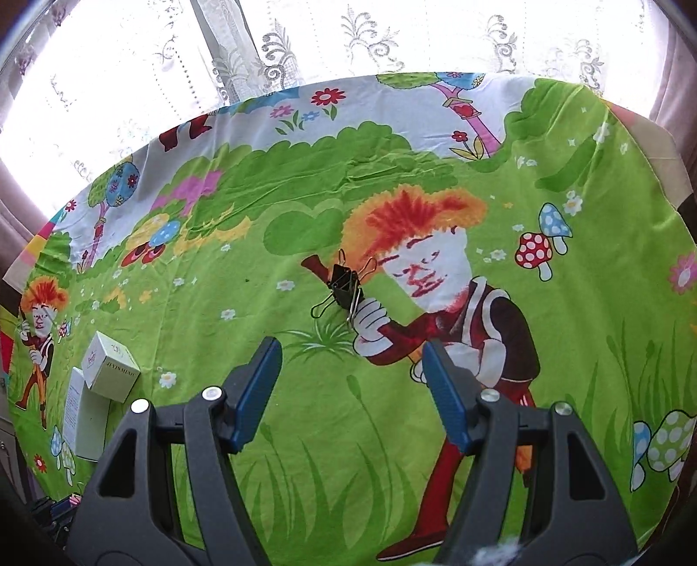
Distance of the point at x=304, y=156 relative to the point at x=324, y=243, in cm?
about 12.0 centimeters
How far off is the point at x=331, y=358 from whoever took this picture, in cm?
about 15.5 centimeters
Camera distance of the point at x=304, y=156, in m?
about 0.265 meters
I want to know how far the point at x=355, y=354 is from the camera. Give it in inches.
about 6.1 inches
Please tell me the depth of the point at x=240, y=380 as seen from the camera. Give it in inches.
about 3.2 inches
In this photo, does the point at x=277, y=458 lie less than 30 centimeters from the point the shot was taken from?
yes
